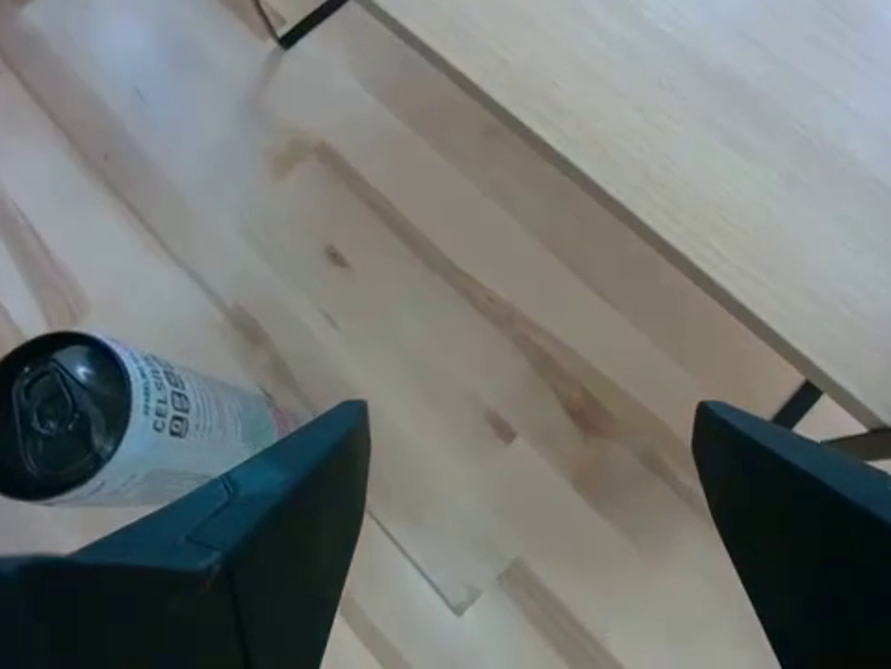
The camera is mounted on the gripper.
1. If I pad the canvas so the dark lid ends up centred, which side needs no padding, left or right?
a. right
b. left
a
2. To push the dark lid away from the gripper, which side of it should your hand go on, left or right, as seen from the camera?
a. right
b. left
a
